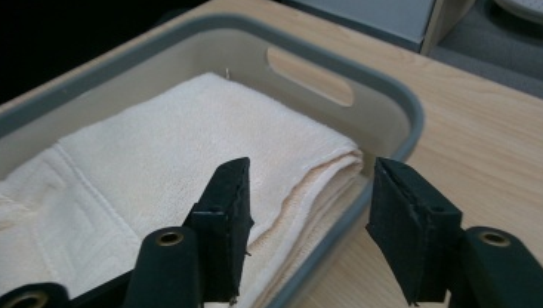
### Which object lies further away from the lens, the bin wall @ (388,119) or the spot at pixel (509,245)?
The bin wall @ (388,119)

### Out of the spot at pixel (240,2) and the bare table @ (520,156), which is closer in?
The bare table @ (520,156)

### depth of the spot at pixel (190,233)
(in mm) No need to be exact.
Roughly 70mm

### How far do you reckon the bare table @ (520,156) is from the bin wall @ (388,119) (mm)? No need to be exact.
Roughly 144mm

